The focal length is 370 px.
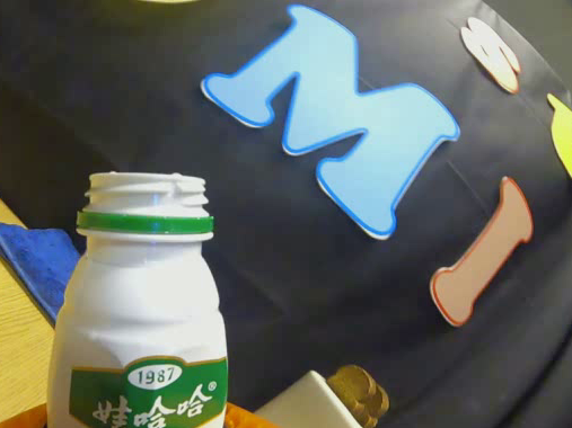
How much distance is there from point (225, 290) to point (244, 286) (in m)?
0.03

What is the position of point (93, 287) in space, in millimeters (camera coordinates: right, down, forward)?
(-47, 21, 78)

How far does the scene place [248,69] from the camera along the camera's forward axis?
1.500 ft

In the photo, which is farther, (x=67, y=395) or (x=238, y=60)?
(x=238, y=60)

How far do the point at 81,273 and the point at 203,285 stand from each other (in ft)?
0.11

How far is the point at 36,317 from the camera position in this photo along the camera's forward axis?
308mm

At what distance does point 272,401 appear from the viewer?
1.398 feet

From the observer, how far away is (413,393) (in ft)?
1.84

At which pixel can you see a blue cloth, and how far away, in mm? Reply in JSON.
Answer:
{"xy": [27, 260], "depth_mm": 347}

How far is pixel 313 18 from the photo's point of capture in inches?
19.15

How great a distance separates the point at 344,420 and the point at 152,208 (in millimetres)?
358

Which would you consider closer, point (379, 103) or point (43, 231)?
point (43, 231)

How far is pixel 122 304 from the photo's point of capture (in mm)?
77

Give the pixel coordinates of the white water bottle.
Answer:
[138, 367]

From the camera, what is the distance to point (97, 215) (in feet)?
0.27

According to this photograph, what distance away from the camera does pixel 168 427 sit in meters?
0.08

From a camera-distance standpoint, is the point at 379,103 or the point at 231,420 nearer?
the point at 231,420

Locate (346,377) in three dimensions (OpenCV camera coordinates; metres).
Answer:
(0.094, 0.221, 0.410)

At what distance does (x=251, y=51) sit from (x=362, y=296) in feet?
1.36
